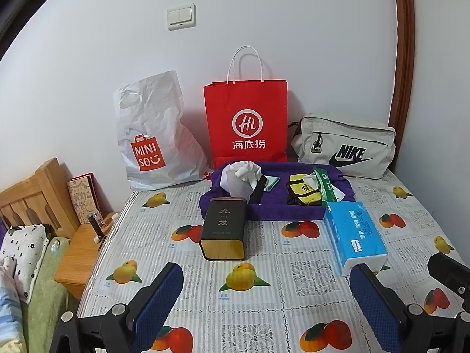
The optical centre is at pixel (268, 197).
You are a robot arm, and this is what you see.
xyz of the blue tissue pack relative to the camera, in cm, axes x right, y down, z forward. -> (16.5, 5.5, 36.1)
Estimate where the green packet is relative to the camera in 3D, returning x, y, z in cm with axes x right, y down, z forward. -> (15.4, -5.3, 51.9)
Output the position of the grey Nike pouch relative to the camera: x, y, z in cm, axes x right, y down, z forward. -> (24.3, -18.1, 59.3)
